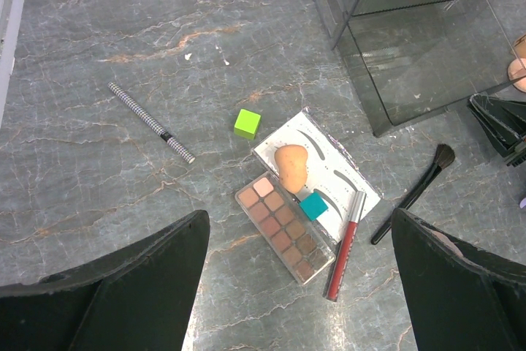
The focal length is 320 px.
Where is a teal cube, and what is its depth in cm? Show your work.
Position in the image: (313, 205)
Endpoints: (304, 214), (323, 198)
Size in the image = sqrt((323 - 304)^2 + (214 - 198)^2) = 25 px
Real size ≈ 2.7 cm
Depth = focal length * real size / size in the image = 320 * 2.7 / 25 = 34.6 cm
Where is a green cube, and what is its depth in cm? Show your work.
Position in the image: (246, 123)
Endpoints: (242, 137), (251, 111)
Size in the image = sqrt((251 - 242)^2 + (137 - 111)^2) = 28 px
Real size ≈ 3.3 cm
Depth = focal length * real size / size in the image = 320 * 3.3 / 28 = 37.7 cm
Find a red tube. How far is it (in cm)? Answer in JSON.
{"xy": [345, 244], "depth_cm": 36.9}
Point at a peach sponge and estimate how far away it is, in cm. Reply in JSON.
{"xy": [291, 164], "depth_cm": 35.3}
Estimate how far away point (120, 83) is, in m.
0.37
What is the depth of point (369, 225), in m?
0.39
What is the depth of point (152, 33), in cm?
38.9
